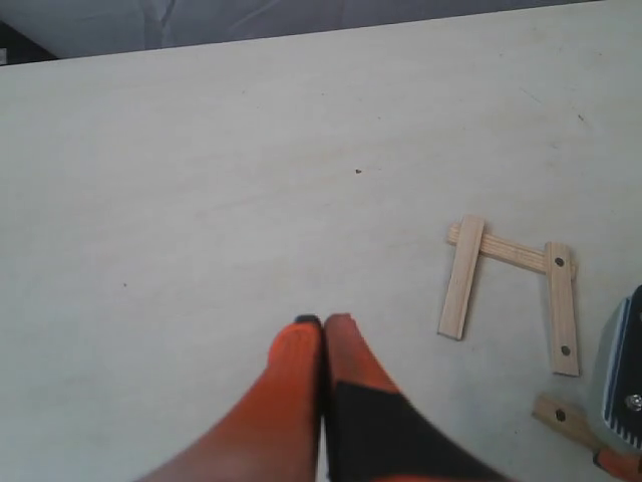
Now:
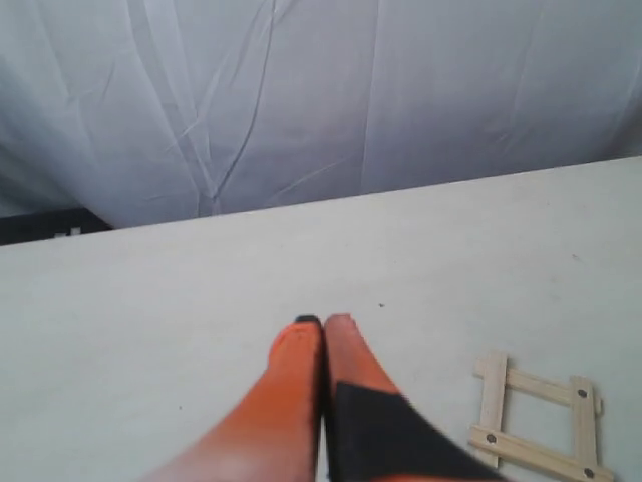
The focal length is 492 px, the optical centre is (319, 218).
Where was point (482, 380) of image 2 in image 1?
[454, 247]
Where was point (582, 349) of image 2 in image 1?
[565, 215]
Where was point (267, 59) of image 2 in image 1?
out of view
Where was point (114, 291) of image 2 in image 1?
[44, 140]
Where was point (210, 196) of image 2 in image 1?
[157, 19]
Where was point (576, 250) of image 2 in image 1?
[576, 101]
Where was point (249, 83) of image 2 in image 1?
out of view
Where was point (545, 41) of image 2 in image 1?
out of view
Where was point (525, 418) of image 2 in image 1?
[496, 286]
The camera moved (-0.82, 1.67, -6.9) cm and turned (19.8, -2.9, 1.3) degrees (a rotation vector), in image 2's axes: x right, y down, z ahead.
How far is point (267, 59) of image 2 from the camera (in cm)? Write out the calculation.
Same point in image 1: out of view, so can't triangulate
Depth ≈ 66.2 cm
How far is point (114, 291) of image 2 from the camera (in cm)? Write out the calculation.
Same point in image 1: (44, 140)
Lens distortion: small
With the camera's turn undone = (44, 140) rotated by (-19.8, 2.9, -1.3) degrees = (74, 318)
Disparity in x = 74 − 114 = -40 px
Pixels from centre = 74 − 319 = -245 px
Depth = (focal length × move right − pixels from centre × move ahead) / disparity = (492 × (-0.82) − (-245) × (-6.9)) / (-40) = (-403.44 − 1690.5) / (-40) = -2093.94 / (-40) = 52.3 cm
